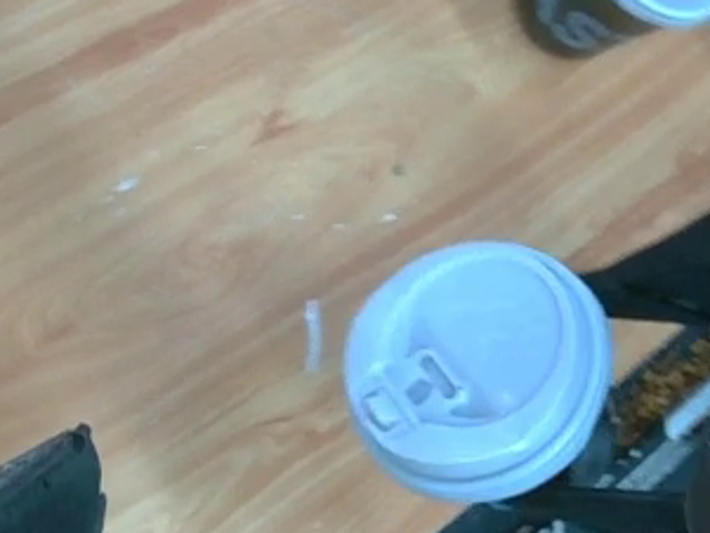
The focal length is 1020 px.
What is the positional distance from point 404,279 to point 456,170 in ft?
0.594

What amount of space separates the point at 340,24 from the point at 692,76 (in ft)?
0.717

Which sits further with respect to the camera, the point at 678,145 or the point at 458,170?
the point at 678,145

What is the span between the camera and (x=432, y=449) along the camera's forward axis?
0.315m

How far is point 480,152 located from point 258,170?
4.71 inches

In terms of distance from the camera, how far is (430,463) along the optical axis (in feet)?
1.027

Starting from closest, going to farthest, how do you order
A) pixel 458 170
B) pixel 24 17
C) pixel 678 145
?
pixel 24 17, pixel 458 170, pixel 678 145

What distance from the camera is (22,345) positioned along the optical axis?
42.6 cm

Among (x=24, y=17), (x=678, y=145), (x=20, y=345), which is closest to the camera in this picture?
(x=20, y=345)

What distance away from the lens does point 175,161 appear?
466 millimetres

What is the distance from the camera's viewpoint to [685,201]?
573 mm

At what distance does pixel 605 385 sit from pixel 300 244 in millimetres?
199

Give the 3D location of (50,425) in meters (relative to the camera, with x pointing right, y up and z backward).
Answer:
(-0.125, -0.066, -0.424)

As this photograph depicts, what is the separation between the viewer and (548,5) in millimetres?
518

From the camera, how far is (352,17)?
515 millimetres

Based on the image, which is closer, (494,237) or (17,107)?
(17,107)

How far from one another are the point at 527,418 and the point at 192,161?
0.224 m

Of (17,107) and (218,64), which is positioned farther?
(218,64)

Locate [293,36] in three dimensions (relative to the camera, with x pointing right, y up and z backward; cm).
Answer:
(-2.9, 11.0, -50.1)

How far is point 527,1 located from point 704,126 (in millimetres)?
129

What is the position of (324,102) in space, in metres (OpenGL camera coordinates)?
(-0.014, 0.078, -0.500)

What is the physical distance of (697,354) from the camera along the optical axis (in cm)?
57.3

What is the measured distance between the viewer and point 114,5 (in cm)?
47.0
